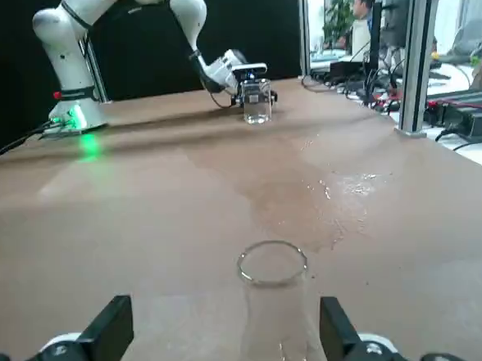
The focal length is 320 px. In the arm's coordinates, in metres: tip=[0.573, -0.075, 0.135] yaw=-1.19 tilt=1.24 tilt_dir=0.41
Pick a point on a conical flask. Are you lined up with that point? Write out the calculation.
Conical flask: pixel (280, 350)
Where the gripper would land, going straight down: below the picture
Gap right in the picture ≈ 0.024 m
Gap up in the picture ≈ 0.068 m
Picture right, in the arm's axes = (cos(yaw), sin(yaw)) = (cos(-1.19), sin(-1.19)) = (0.372, -0.928)
Picture up, in the arm's axes = (-sin(yaw), cos(yaw)) = (0.928, 0.372)
Move = gap right × picture right + gap up × picture up = 0.024 × (0.372, -0.928) + 0.068 × (0.928, 0.372) = (0.072, 0.003) m
New position = tip + move = (0.573, -0.075) + (0.072, 0.003) = (0.645, -0.072) m
Length of the move = √(0.072² + 0.003²) = 0.072 m
Lined up (within 0.02 m)? 0.072 ≥ 0.02, so no
